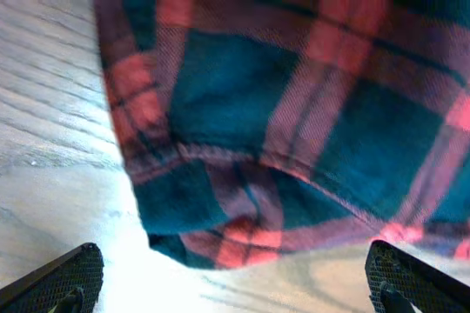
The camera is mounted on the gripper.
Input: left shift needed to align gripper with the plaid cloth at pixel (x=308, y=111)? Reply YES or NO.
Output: NO
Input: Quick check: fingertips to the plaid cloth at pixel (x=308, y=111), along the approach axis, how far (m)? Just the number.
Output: 0.051
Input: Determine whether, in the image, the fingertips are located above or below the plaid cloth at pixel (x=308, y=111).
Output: below
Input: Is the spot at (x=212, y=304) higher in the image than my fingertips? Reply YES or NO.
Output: NO
